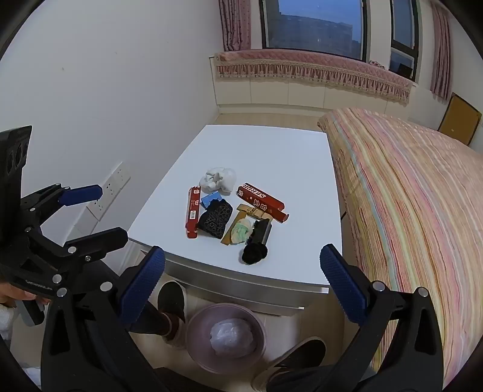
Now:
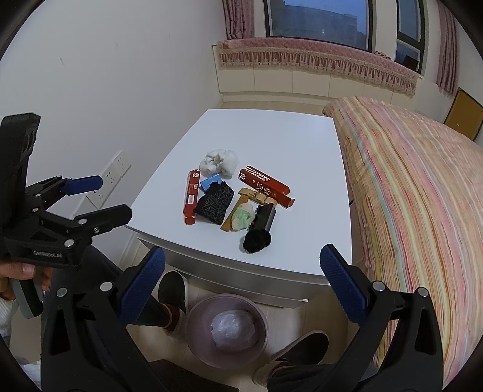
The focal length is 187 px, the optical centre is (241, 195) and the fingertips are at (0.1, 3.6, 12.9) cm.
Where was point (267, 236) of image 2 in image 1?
[264, 249]
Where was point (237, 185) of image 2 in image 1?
[236, 201]
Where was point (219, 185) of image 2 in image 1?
[220, 203]
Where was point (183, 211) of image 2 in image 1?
[186, 226]
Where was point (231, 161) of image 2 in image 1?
[229, 178]
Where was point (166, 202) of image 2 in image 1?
[169, 217]
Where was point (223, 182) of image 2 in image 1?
[223, 200]
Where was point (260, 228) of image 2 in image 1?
[257, 242]
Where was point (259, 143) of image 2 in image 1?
[256, 160]
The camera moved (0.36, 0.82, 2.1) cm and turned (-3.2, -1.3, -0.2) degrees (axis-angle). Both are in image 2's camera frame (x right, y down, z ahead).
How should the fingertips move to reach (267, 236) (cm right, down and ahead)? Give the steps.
Match in image 1: (264, 249)
Lens distortion: small
Without the rotation = (264, 249) rotated by (3.2, 1.3, 0.2) degrees = (268, 238)
Parallax in y = 238 - 236 = 2 px, too small to triangulate
Depth ≈ 21.2 cm
Right of the camera ≈ 3.0 cm
Down from the camera ≈ 4.8 cm
Offset = (right, down, depth) - fingertips = (3.0, 4.8, 21.2) - (0.1, 3.6, 12.9) = (2.9, 1.2, 8.3) cm
If I closed now, would that point be between the fingertips? no
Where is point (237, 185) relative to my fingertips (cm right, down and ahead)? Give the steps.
Match in image 1: (236, 201)
Lens distortion: small
Without the rotation = (236, 201) rotated by (3.2, 1.3, 0.2) degrees = (240, 191)
Parallax in y = 191 - 185 = 6 px, too small to triangulate
Depth ≈ 28.7 cm
Right of the camera = (x - centre x) * depth / focal length = (237 - 241) * 28.7 / 187 = -0.6 cm
Down from the camera = (y - centre y) * depth / focal length = (185 - 195) * 28.7 / 187 = -1.5 cm
Offset = (right, down, depth) - fingertips = (-0.6, -1.5, 28.7) - (0.1, 3.6, 12.9) = (-0.7, -5.1, 15.8) cm
If I closed now, would that point be between the fingertips? no
